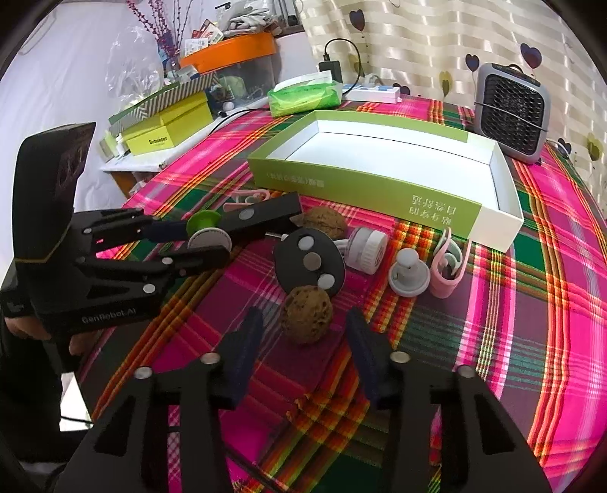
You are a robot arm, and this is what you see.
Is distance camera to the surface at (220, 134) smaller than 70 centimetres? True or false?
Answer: True.
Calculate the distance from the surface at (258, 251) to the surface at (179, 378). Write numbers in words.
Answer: Twelve centimetres.
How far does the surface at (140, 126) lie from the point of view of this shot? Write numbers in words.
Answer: Forty-one centimetres.
